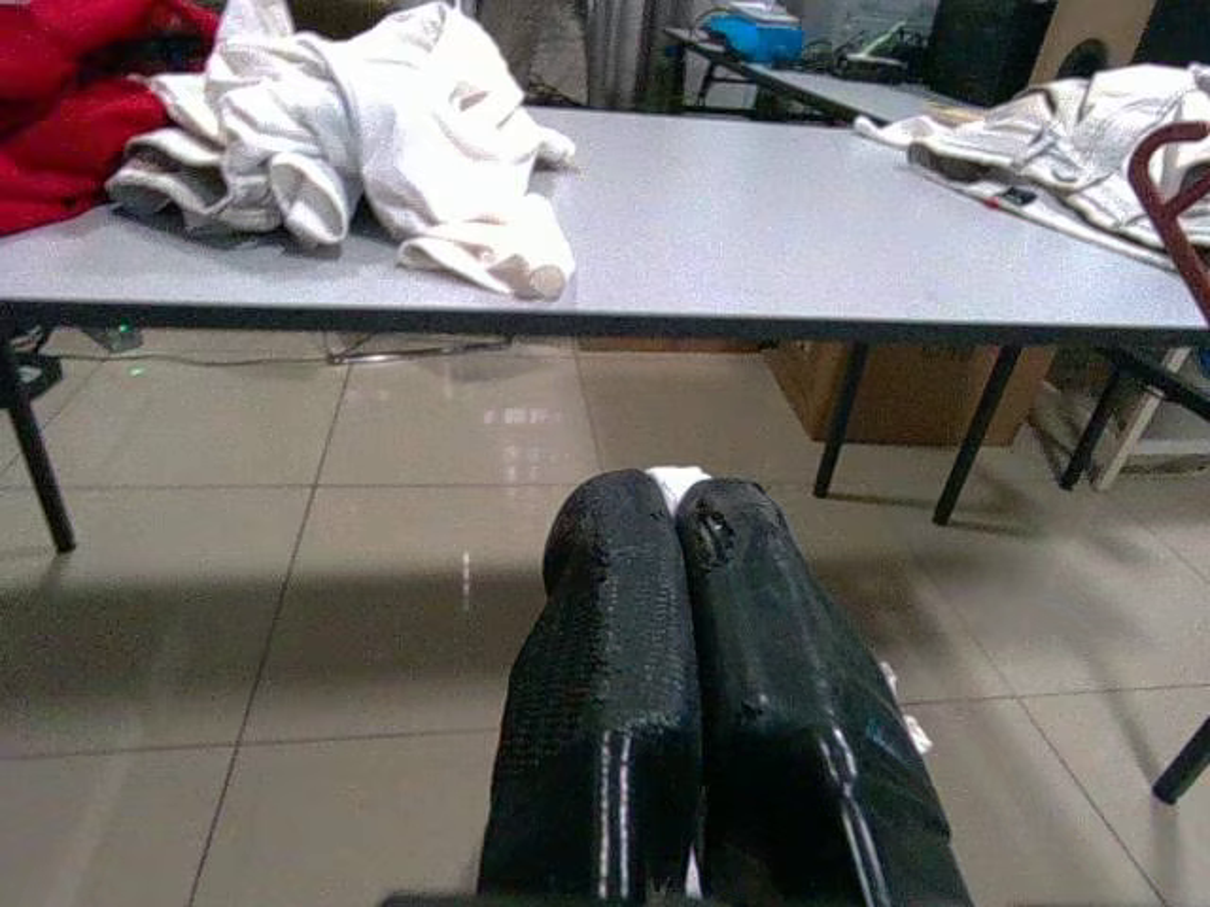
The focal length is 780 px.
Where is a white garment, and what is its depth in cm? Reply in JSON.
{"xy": [401, 114], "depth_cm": 48.4}
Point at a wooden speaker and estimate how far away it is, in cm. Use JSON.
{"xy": [1093, 36], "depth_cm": 120.5}
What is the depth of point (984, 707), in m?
1.098
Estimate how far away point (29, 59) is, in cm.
46.6
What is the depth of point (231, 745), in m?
0.930
